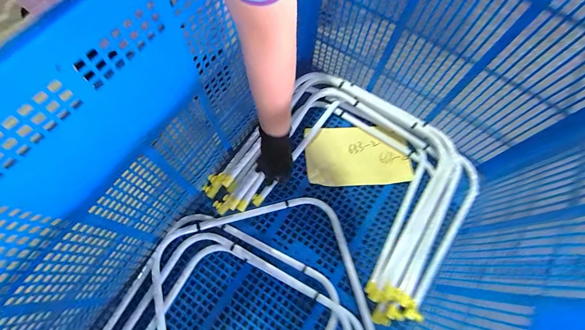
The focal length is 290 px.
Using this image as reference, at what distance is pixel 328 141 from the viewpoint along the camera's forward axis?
0.820 m

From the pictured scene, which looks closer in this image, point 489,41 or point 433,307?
point 489,41

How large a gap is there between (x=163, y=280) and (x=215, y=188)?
238mm

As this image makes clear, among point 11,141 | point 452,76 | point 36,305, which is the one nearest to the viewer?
point 11,141

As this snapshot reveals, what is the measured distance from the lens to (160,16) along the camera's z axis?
36.8 centimetres

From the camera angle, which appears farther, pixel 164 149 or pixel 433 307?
pixel 433 307

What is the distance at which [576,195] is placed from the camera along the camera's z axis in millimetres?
490

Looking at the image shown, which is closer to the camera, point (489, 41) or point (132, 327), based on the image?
point (489, 41)

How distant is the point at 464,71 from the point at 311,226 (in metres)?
0.479

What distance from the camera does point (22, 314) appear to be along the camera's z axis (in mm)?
455

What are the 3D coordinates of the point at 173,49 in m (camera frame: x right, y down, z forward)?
(-0.173, -0.168, 0.426)

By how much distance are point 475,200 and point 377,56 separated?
43.5 cm

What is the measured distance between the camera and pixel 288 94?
0.404 m

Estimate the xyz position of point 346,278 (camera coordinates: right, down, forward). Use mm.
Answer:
(127, 267, 692)

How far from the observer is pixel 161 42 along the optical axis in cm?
39.7

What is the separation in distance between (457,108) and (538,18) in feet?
0.830

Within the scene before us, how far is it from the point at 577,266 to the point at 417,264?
0.322 meters

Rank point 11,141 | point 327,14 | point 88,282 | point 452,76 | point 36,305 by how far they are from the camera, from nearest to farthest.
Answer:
point 11,141, point 36,305, point 88,282, point 452,76, point 327,14

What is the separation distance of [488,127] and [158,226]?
31.05 inches

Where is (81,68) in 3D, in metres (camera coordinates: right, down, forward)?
(-0.232, -0.106, 0.322)

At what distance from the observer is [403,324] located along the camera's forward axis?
2.180 feet

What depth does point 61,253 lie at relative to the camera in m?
0.462

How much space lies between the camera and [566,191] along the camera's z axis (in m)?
0.521
